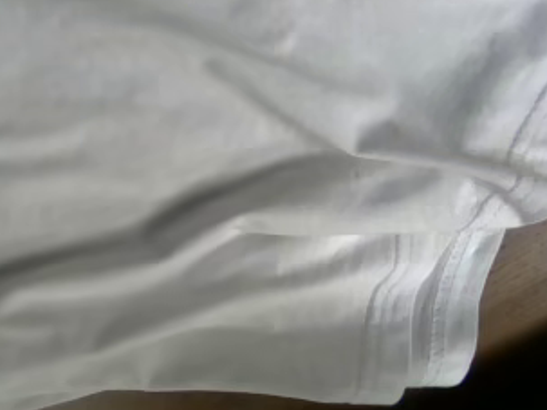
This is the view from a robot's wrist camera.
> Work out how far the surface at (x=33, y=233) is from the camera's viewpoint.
Roughly 24.2cm.
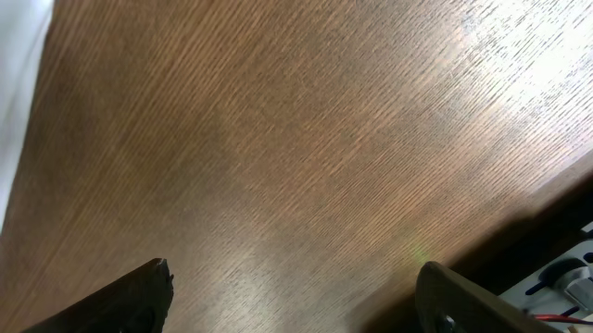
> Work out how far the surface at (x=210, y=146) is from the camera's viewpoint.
Roughly 17.7cm.
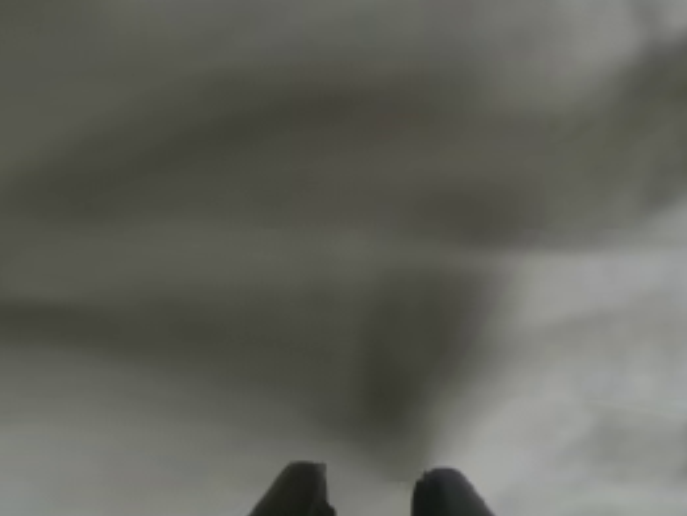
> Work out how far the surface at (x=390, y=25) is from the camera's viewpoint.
Roughly 8.6cm.
